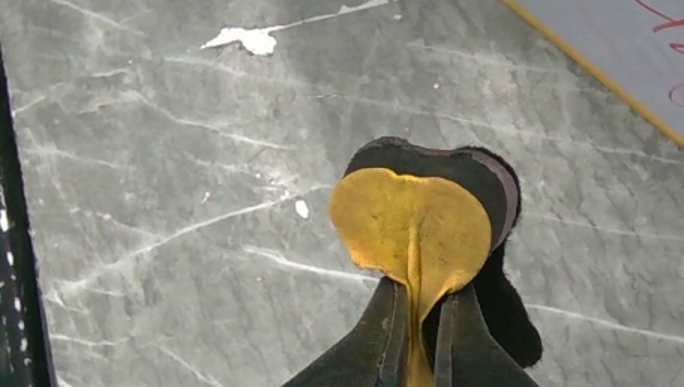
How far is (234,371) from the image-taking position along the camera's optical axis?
1.011 ft

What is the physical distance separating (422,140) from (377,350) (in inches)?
7.95

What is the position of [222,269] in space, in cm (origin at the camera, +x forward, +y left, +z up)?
(31.3, 5.3, -3.5)

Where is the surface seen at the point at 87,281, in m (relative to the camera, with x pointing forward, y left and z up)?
(0.331, 0.118, -0.042)

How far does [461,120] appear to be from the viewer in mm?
287

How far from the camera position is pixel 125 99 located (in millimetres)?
331

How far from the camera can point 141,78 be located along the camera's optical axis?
1.081 ft

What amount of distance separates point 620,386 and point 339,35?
20.0 cm

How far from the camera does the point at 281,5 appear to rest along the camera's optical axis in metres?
0.313

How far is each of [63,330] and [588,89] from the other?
0.269 meters

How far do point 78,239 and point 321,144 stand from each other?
0.126 m

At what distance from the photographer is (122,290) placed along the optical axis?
326 millimetres

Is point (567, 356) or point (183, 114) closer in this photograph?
point (567, 356)

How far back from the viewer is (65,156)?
0.338 m

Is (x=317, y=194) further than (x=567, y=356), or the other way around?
(x=317, y=194)

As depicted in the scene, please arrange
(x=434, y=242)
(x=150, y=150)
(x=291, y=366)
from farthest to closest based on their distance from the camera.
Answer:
1. (x=150, y=150)
2. (x=291, y=366)
3. (x=434, y=242)

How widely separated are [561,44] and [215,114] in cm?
16.1

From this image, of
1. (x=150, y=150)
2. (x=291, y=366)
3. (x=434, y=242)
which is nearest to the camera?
(x=434, y=242)

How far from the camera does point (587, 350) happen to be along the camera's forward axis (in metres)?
0.266

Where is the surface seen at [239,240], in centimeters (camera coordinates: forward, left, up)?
(31.1, 4.6, -2.2)

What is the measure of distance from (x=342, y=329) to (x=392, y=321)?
18.9 centimetres

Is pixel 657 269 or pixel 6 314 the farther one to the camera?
pixel 6 314

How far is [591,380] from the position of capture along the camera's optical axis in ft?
0.868
